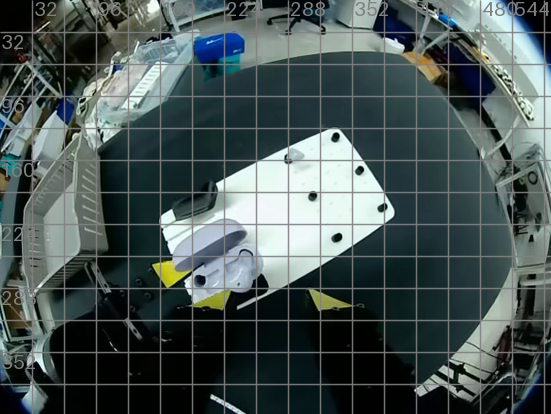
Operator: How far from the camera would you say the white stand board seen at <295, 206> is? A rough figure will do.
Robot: The white stand board seen at <295, 206> has a depth from the camera of 25 cm.
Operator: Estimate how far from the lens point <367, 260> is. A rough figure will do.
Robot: The distance from the camera to point <367, 260> is 24 cm.
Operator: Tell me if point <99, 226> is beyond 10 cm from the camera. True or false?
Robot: True.
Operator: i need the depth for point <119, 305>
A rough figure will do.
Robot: The depth at point <119, 305> is 10 cm.
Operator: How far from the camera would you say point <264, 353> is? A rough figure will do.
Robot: In camera coordinates, point <264, 353> has a depth of 21 cm.
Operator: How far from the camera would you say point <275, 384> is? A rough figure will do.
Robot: From the viewpoint of this photo, point <275, 384> is 20 cm away.
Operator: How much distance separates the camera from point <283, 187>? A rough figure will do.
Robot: The distance from the camera to point <283, 187> is 26 cm.
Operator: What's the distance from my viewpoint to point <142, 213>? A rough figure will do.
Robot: The camera is separated from point <142, 213> by 26 cm.
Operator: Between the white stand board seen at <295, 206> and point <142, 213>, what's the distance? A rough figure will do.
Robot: A string stretched from the white stand board seen at <295, 206> to point <142, 213> would measure 23 cm.
